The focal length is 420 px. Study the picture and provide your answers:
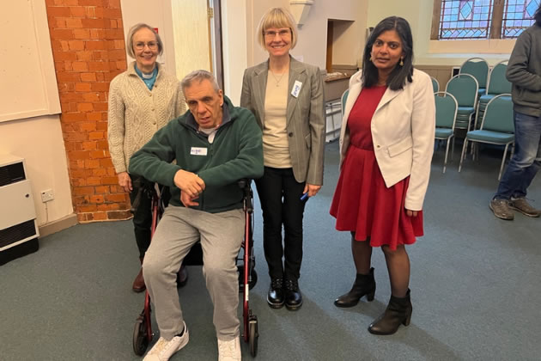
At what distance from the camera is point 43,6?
2934mm

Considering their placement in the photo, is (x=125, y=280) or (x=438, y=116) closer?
(x=125, y=280)

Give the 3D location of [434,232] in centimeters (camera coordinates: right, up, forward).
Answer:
(129, -41, 330)

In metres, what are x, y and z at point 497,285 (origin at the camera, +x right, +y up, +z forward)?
(1.39, -0.64, 2.56)

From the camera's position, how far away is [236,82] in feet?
16.0

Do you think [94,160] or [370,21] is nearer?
[94,160]

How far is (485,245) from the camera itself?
308cm

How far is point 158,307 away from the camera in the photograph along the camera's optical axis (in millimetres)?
1860

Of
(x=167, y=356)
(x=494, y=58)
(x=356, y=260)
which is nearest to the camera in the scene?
(x=167, y=356)

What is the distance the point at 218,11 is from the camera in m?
4.68

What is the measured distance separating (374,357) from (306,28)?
4.57 meters

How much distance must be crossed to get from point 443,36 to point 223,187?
595 cm

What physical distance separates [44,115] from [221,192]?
191 centimetres

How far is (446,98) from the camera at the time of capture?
488cm

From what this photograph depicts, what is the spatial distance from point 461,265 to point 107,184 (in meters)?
2.75

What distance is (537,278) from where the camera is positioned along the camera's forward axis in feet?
8.64

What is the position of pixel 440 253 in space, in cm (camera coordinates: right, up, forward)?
(120, -52, 296)

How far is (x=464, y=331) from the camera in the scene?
216cm

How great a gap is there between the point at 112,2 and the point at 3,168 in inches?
55.3

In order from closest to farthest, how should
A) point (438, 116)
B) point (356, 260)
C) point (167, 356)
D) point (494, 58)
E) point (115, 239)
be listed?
point (167, 356) < point (356, 260) < point (115, 239) < point (438, 116) < point (494, 58)

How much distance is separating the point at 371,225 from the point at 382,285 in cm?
69

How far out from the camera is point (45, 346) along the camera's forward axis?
2.07 m
